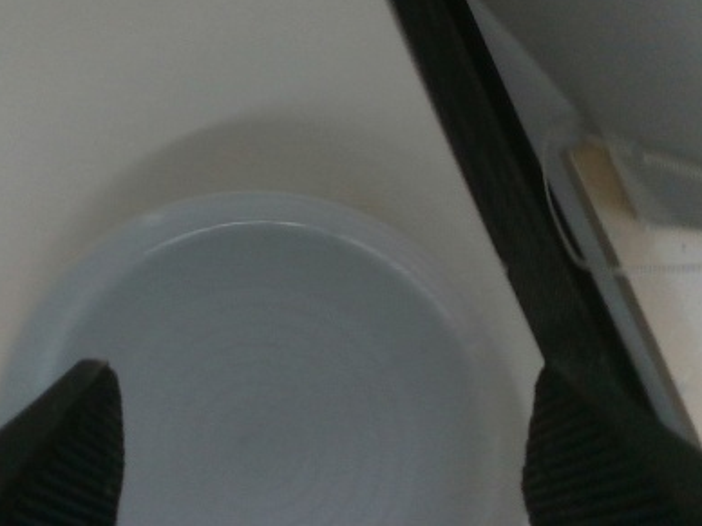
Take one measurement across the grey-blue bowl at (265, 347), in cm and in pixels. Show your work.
True size ≈ 17.8 cm
Opposite edges: (9, 359), (505, 359)
Size in the image = 505 − 9 = 496 px
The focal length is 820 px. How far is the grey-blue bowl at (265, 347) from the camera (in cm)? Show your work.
Distance = focal length × true size / size in the image = 820 × 17.8 / 496 = 29.4 cm
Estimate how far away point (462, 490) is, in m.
0.289
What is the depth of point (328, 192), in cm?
29.3
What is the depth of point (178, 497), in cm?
29.8
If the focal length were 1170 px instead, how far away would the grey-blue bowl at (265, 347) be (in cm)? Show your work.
Distance = focal length × true size / size in the image = 1170 × 17.8 / 496 = 42.0 cm
